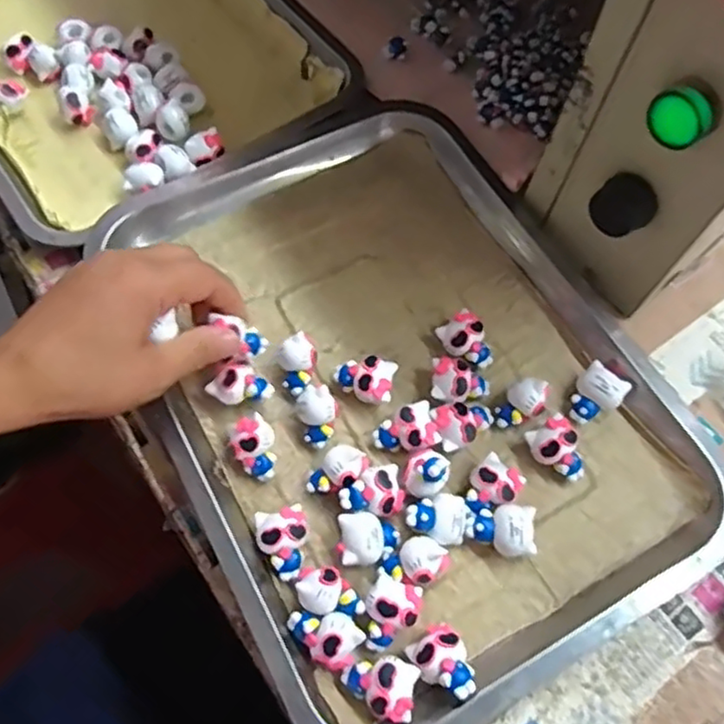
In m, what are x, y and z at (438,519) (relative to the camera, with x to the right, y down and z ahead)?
(0.039, 0.081, 0.349)

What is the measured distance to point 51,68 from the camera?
0.48 metres

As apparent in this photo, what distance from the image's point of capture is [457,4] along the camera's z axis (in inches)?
20.66

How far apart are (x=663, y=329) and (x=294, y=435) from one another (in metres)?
0.24

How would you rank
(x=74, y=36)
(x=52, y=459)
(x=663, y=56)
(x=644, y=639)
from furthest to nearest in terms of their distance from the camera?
1. (x=52, y=459)
2. (x=74, y=36)
3. (x=644, y=639)
4. (x=663, y=56)

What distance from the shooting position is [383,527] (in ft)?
1.16

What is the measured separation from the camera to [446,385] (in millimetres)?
380

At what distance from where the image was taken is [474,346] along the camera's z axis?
398 mm

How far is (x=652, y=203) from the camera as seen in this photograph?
36.3cm

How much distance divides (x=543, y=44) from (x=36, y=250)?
386 mm

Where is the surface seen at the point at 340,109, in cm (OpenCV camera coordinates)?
(-1.5, -17.6, 46.6)

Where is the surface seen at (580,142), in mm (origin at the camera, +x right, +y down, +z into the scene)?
(122, -123, 378)

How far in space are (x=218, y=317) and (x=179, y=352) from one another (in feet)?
0.14

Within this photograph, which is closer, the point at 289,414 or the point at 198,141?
the point at 289,414

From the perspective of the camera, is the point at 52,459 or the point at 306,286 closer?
the point at 306,286

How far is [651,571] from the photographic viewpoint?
0.35m

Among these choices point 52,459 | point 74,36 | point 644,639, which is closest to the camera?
point 644,639

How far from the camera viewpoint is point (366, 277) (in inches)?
16.88

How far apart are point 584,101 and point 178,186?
248mm

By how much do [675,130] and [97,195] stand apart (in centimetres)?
34.6

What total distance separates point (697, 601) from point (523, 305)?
0.19 m

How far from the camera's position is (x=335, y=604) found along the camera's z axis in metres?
0.33

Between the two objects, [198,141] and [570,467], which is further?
[198,141]
